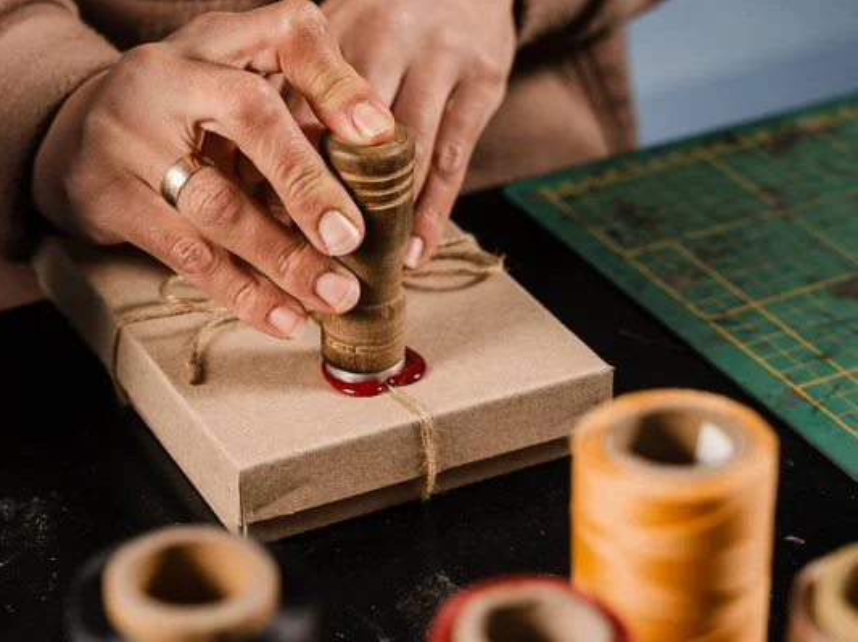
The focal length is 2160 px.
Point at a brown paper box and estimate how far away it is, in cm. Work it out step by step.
Location: (319, 428)
Endpoints: (87, 341), (604, 399)
Apparent size = √((604 − 87)² + (399 − 341)²) = 520 px
Real size ≈ 16.3 cm
Depth = focal length × real size / apparent size = 2160 × 16.3 / 520 = 67.7 cm
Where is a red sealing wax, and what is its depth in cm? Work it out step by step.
Location: (380, 386)
Endpoints: (332, 386), (424, 369)
Apparent size = √((424 − 332)² + (386 − 369)²) = 94 px
Real size ≈ 3.0 cm
Depth = focal length × real size / apparent size = 2160 × 3.0 / 94 = 68.9 cm
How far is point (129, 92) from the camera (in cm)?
71.2
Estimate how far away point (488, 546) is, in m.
0.655
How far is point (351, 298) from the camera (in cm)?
66.4
